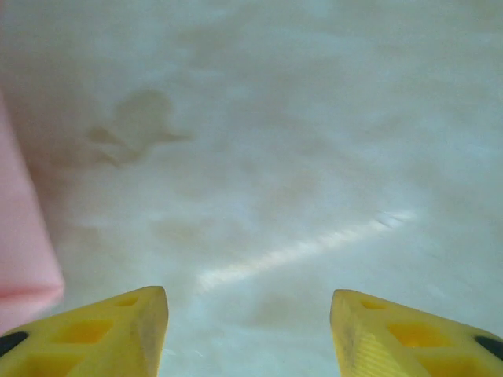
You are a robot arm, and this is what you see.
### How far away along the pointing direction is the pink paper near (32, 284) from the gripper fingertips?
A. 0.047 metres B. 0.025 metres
A. 0.047 metres

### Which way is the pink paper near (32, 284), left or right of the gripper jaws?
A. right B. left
B. left

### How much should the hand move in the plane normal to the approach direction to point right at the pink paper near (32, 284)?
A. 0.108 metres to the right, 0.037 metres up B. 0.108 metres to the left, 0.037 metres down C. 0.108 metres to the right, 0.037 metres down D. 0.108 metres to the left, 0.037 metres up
B. 0.108 metres to the left, 0.037 metres down

